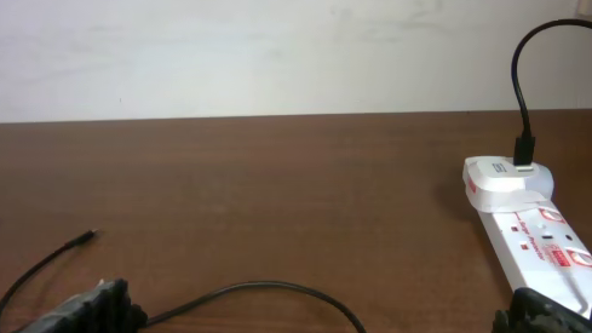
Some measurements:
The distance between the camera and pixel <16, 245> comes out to 402 mm.
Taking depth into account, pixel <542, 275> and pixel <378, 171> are 220 mm apart.
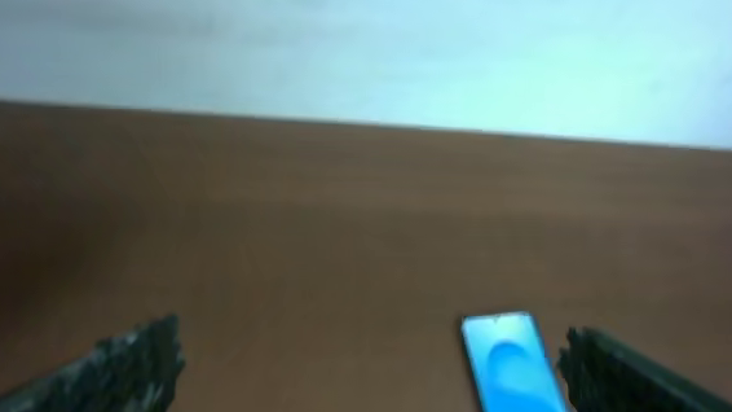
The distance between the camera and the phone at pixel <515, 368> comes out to 388 mm.
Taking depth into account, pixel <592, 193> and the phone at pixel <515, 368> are 280 mm apart.
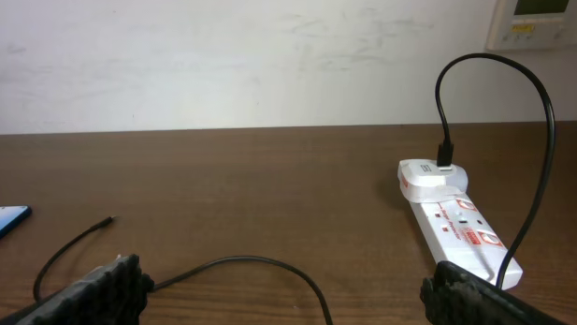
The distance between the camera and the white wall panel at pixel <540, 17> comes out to 503 mm.
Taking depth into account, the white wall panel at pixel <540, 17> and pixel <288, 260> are 577 mm apart.
